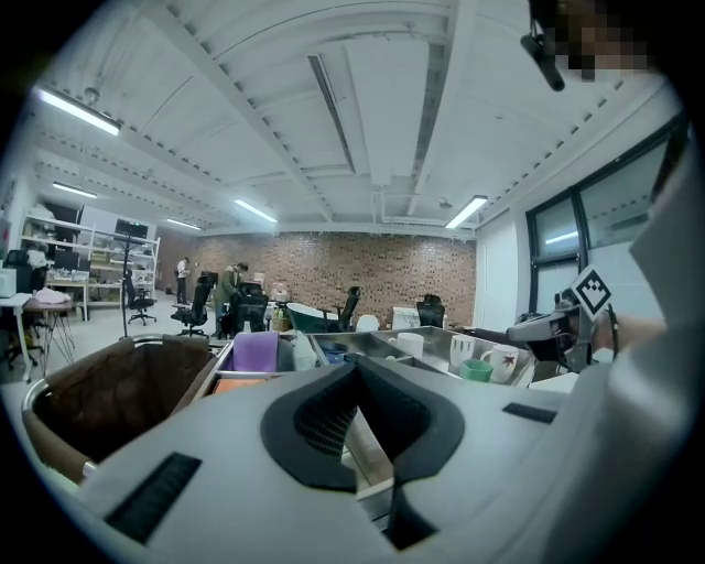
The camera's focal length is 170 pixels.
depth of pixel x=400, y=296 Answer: ~3.479 metres
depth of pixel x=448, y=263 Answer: ~3.373 metres
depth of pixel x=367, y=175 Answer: ~2.272 metres
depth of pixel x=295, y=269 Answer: ~3.868 metres
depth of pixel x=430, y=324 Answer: ~2.424 metres
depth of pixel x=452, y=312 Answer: ~3.313 metres
